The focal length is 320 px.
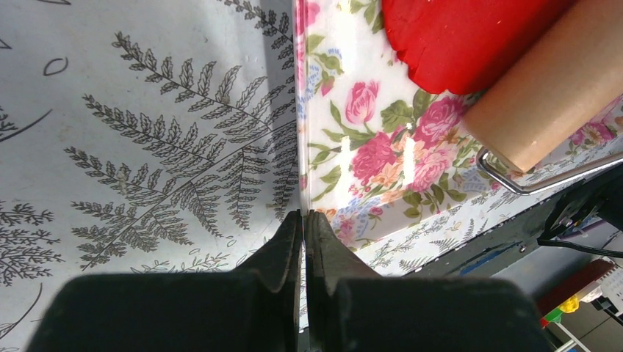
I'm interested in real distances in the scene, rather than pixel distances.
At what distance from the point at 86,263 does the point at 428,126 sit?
0.165 meters

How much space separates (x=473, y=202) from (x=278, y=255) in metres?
0.206

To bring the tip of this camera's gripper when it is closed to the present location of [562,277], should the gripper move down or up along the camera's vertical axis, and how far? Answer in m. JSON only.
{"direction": "down", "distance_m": 0.180}

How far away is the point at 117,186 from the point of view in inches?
4.23

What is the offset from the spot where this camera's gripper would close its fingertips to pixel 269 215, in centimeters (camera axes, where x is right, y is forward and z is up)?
(-1.9, 0.1, 0.2)

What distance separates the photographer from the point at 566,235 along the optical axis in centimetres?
41.1

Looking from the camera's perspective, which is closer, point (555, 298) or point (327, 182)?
point (327, 182)

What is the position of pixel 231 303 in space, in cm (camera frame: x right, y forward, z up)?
(-0.8, 3.2, -1.3)

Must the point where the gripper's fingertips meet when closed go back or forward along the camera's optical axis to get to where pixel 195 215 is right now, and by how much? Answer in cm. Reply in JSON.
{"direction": "back", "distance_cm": 1.9}

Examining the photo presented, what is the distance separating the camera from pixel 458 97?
0.522 feet

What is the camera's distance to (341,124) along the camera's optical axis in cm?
13.6

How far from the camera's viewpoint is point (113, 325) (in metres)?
0.030

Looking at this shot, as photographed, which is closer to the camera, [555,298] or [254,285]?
[254,285]

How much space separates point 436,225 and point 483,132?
0.106 meters

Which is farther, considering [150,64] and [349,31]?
[349,31]

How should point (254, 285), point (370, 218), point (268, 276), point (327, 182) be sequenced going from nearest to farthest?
point (254, 285) < point (268, 276) < point (327, 182) < point (370, 218)

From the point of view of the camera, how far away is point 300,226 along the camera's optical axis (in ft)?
0.386

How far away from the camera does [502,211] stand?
28.5cm

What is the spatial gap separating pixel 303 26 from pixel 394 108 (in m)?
0.061

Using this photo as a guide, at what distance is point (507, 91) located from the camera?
145 millimetres

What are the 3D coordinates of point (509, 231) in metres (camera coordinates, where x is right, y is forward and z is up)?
(0.204, 0.325, -0.054)

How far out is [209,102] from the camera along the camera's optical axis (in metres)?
0.104

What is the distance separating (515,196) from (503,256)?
0.396ft

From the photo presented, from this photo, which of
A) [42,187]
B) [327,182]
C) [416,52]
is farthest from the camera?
[327,182]

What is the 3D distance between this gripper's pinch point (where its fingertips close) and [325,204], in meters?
0.018

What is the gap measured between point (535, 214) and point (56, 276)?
392mm

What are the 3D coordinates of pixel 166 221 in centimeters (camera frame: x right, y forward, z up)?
(-5.8, 12.5, -1.7)
